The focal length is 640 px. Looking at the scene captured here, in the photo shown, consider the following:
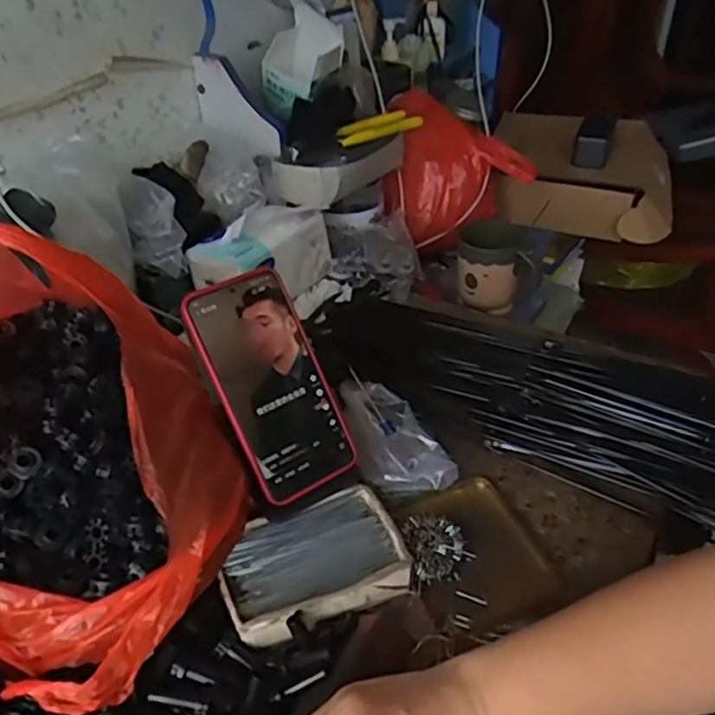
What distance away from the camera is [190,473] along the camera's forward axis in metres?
0.418

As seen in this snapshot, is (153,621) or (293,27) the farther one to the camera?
(293,27)

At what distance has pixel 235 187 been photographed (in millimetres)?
750

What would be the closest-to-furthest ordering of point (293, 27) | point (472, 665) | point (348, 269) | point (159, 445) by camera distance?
point (472, 665), point (159, 445), point (348, 269), point (293, 27)

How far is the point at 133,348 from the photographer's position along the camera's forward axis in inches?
17.40

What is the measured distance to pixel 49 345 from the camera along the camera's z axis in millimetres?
481

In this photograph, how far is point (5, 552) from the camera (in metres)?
0.382

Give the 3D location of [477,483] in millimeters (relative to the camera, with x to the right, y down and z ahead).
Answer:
(102, 107, 543)

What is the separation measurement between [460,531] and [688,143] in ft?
4.722

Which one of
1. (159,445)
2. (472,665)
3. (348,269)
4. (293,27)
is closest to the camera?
(472,665)

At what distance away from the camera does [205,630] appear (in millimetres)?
420

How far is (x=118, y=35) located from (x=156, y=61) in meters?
0.057

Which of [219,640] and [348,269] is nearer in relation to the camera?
[219,640]

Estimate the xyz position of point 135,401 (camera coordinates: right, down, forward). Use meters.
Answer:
(-0.145, 0.029, 0.415)

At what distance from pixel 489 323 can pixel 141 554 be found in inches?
18.14

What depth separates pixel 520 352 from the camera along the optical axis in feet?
2.057

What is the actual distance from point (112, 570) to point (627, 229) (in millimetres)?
863

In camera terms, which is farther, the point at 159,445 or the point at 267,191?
the point at 267,191

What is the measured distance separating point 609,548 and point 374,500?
0.606 feet

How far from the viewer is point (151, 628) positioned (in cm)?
36.0

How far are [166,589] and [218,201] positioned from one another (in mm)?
507

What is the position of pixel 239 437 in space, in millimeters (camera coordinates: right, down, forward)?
(-85, 57, 455)

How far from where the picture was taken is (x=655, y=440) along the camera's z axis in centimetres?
52.0
